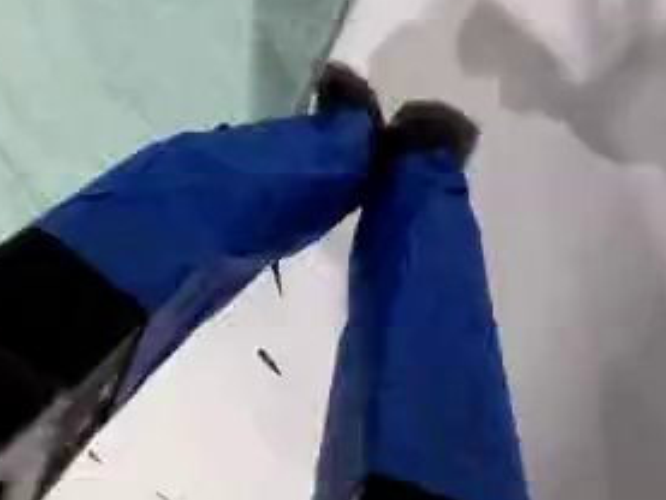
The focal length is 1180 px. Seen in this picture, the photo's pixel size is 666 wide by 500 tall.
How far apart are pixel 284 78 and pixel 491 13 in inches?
1.70

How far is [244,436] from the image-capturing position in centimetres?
23.6

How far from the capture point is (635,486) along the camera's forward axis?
0.602 ft

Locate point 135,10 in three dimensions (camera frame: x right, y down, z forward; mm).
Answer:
(-38, -47, 231)

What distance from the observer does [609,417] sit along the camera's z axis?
7.27 inches

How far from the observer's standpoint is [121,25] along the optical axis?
0.235 metres

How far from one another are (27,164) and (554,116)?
0.419ft

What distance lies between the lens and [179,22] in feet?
0.739

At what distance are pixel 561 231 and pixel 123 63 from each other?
0.099 metres

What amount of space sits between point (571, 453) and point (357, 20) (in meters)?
0.081

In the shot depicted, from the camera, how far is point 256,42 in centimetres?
21.5

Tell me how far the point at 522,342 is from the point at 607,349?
0.015m

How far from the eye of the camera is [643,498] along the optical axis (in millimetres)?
183

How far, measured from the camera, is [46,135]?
10.01 inches

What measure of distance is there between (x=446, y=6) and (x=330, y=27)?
0.076 feet

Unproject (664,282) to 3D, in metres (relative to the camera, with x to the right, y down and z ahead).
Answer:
(0.050, 0.005, 0.175)

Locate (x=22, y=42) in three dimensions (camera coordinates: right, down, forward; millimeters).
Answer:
(-66, -44, 253)

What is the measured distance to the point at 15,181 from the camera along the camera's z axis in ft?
0.865
